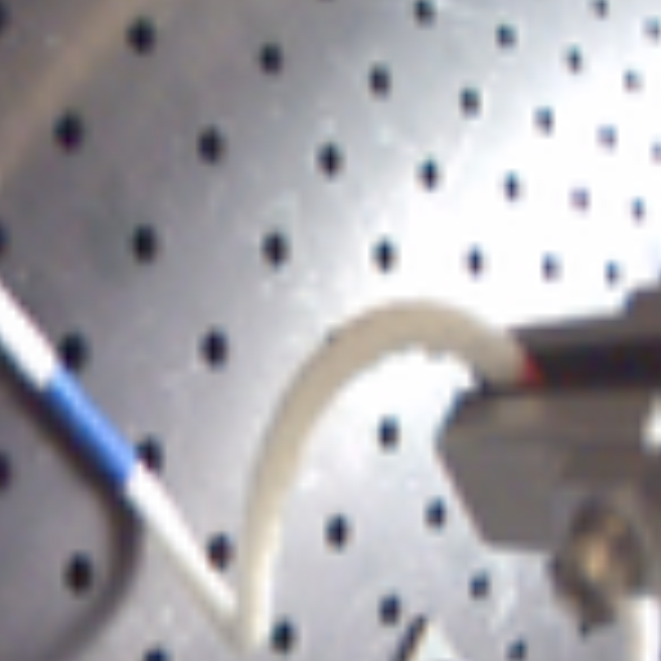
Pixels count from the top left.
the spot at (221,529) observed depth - 21 centimetres
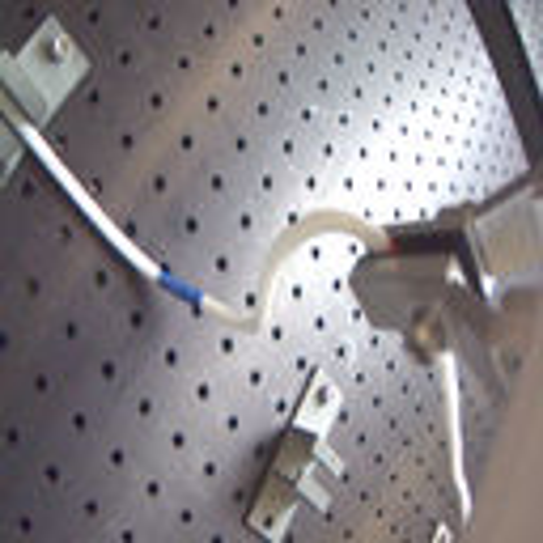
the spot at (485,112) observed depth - 44 centimetres
